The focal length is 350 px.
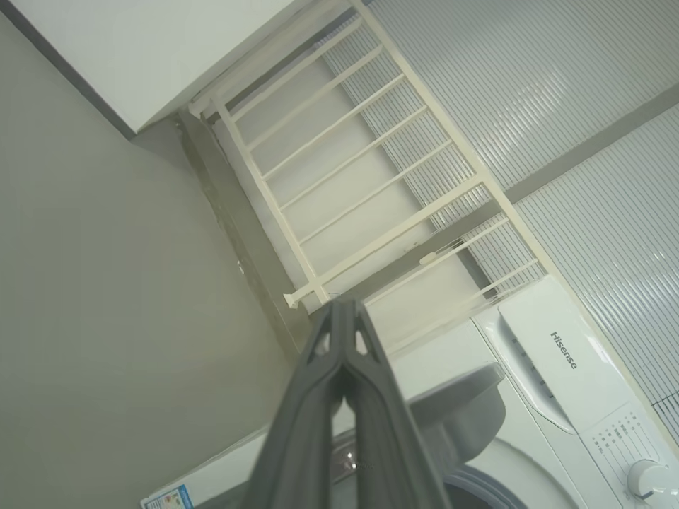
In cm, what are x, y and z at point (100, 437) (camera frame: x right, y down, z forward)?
(-46.5, 35.6, 65.6)

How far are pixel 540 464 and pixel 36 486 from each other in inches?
30.31

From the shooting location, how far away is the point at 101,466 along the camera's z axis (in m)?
0.626

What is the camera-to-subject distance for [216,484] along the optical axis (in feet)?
1.779

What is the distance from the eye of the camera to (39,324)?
2.239ft

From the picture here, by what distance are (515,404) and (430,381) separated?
0.119m

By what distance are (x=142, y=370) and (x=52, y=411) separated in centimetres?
22.6

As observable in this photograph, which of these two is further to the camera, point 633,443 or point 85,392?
point 85,392

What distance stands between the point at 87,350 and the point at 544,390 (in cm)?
87.6

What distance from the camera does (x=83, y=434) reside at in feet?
2.075

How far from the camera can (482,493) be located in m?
0.456

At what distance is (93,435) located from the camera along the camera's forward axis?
64.8 centimetres

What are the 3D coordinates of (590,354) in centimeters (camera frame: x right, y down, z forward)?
(35.1, 14.0, 45.4)

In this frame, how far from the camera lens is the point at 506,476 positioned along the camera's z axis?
1.494 ft

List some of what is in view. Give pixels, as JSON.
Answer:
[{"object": "cream railing", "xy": [352, 177]}]

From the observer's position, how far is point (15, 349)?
0.620 metres

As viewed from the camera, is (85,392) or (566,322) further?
(85,392)
